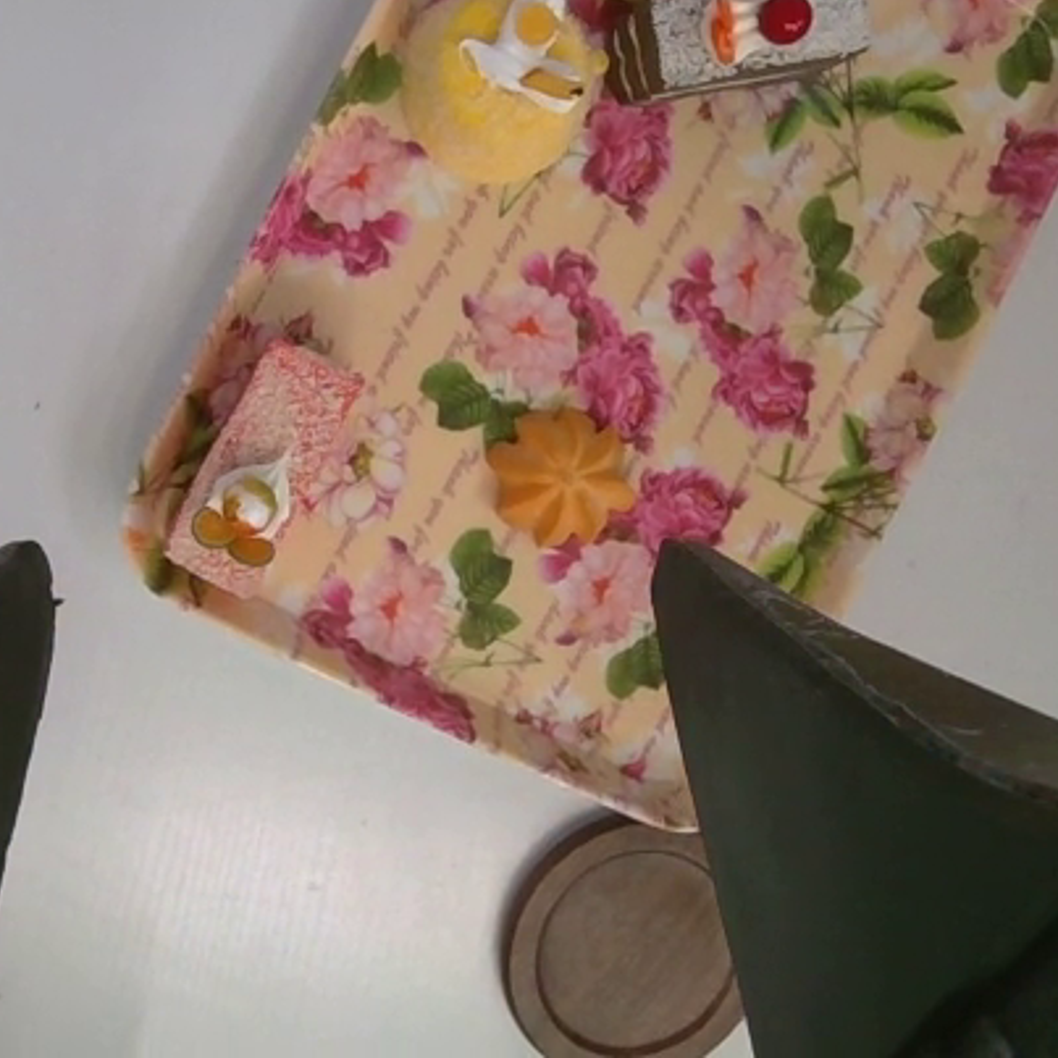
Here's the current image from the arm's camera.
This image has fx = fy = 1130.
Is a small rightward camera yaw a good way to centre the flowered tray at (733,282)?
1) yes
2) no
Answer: 1) yes
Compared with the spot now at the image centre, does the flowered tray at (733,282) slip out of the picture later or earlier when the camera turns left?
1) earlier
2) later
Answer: 1) earlier
